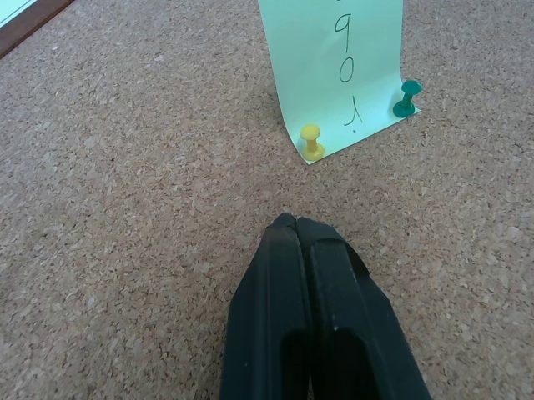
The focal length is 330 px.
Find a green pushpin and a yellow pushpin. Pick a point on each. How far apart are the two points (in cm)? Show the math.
Green pushpin: at (406, 98), depth ≈ 12.1 cm
Yellow pushpin: at (311, 142), depth ≈ 11.5 cm
Gap across the image ≈ 4.0 cm
Depth gap = 12.1 - 11.5 = 0.6 cm
Total distance = √(gap across the image² + depth gap²) = √(4.0² + 0.6²) = 4.0 cm
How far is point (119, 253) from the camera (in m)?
0.11
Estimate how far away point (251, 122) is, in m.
0.13
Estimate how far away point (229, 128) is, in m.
0.13
